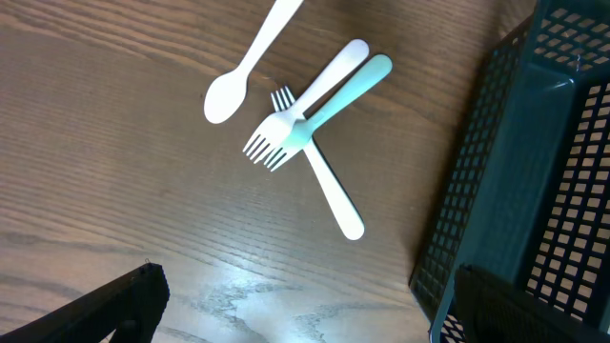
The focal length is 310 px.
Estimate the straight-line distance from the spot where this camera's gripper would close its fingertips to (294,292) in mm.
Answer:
225

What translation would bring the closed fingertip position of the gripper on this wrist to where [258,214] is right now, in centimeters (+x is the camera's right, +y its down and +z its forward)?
(-4.6, 0.8, 20.6)

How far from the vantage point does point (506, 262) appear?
30.9 centimetres

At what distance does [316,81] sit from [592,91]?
26.8 centimetres

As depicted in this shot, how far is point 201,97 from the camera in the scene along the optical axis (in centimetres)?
29.7

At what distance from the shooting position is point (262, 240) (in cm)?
30.1

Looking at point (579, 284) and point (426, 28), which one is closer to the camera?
point (579, 284)

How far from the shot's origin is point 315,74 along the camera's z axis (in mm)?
303

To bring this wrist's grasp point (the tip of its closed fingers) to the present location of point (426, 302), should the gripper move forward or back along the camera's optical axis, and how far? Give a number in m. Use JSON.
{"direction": "forward", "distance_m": 0.165}

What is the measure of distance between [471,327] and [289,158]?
0.231 metres

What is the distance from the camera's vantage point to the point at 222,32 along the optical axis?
0.298 metres

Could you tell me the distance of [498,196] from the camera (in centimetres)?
30.9

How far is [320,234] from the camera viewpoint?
0.999 ft

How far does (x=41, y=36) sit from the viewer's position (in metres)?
0.288

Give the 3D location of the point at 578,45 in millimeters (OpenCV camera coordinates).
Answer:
(239, -112, 270)

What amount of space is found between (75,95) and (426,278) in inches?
14.45

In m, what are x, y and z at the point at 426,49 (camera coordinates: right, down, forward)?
(0.120, -0.123, 0.309)

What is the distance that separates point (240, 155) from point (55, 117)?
178 mm

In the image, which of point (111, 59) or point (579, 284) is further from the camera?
point (111, 59)

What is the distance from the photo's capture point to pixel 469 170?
26.3 cm

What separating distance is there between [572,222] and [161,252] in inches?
14.93

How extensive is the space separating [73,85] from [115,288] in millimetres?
300

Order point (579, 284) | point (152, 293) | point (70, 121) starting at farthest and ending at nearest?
point (70, 121) → point (579, 284) → point (152, 293)

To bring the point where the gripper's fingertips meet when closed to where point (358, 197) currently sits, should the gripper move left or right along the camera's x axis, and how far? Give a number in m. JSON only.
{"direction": "right", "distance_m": 0.052}

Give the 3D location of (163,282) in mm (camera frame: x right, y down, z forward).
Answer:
(-45, 35, 96)

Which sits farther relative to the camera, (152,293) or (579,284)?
(579,284)

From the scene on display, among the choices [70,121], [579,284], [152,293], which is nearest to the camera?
[152,293]
